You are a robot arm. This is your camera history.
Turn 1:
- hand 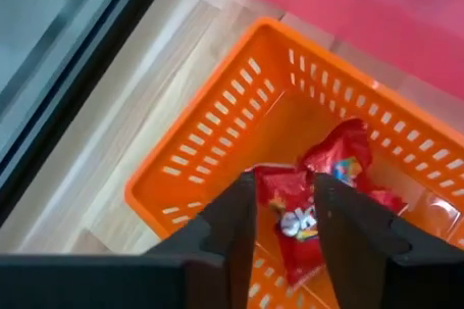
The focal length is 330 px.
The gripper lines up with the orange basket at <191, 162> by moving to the left.
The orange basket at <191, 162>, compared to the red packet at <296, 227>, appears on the left side in the image.
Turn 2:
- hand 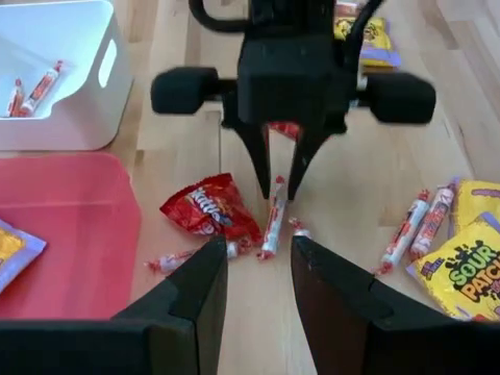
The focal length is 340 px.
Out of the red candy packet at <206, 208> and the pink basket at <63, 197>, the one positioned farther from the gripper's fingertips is the pink basket.
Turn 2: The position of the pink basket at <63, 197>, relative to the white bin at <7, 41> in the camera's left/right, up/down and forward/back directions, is 10 cm right, 18 cm down and 8 cm back.
